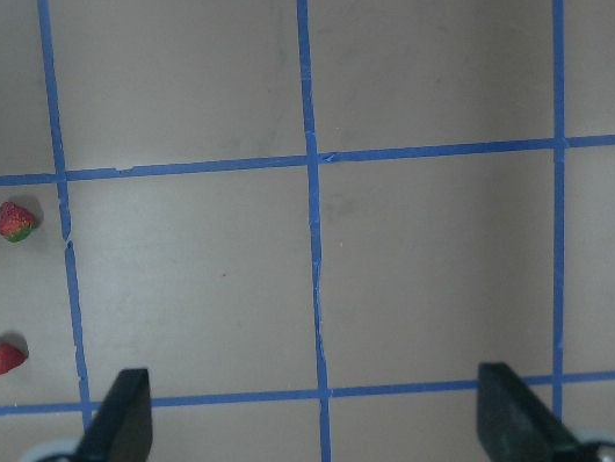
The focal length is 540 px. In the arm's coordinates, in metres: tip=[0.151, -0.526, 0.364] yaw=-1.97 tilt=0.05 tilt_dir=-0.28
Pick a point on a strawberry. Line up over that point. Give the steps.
Strawberry: pixel (14, 223)
Spot straight below the gripper: (288, 224)
Error right in the picture ≈ -0.254 m
Error up in the picture ≈ 0.009 m
Picture right, in the arm's axes = (cos(yaw), sin(yaw)) = (cos(-1.97), sin(-1.97)) = (-0.389, -0.921)
Picture up, in the arm's axes = (-sin(yaw), cos(yaw)) = (0.921, -0.389)
Move = error right × picture right + error up × picture up = -0.254 × (-0.389, -0.921) + 0.009 × (0.921, -0.389) = (0.107, 0.230) m
Goal = tip + move = (0.151, -0.526) + (0.107, 0.230) = (0.258, -0.296) m
Length of the move = √(0.107² + 0.230²) = 0.254 m
Lined up before moving (within 0.02 m)? 0.254 ≥ 0.02, so no
